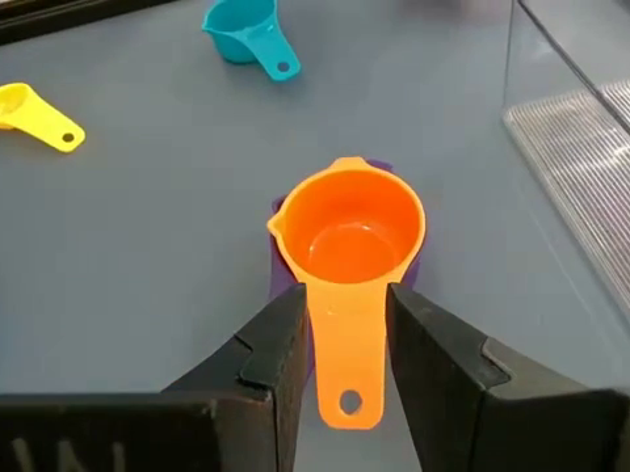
Tell me the depth offset from the orange handle at x=347, y=374 to the surface at x=80, y=327.

Roughly 98 mm.

Say whether the purple cup at x=282, y=273 sits closer to the lens than the surface at x=439, y=425 does.

No.

please estimate depth for the surface at x=387, y=224

About 251 mm.

Please identify which of the surface at x=29, y=75 and the surface at x=475, y=375 is nearest the camera.

The nearer one is the surface at x=475, y=375.

What's the range from the camera to the surface at x=415, y=201?

The camera is 225 mm from the surface at x=415, y=201.

Along the viewing direction, how far away is the surface at x=517, y=168?

I'd estimate 301 mm.

How much is the distance from the purple cup at x=282, y=273 to the orange handle at x=347, y=374?

62 mm

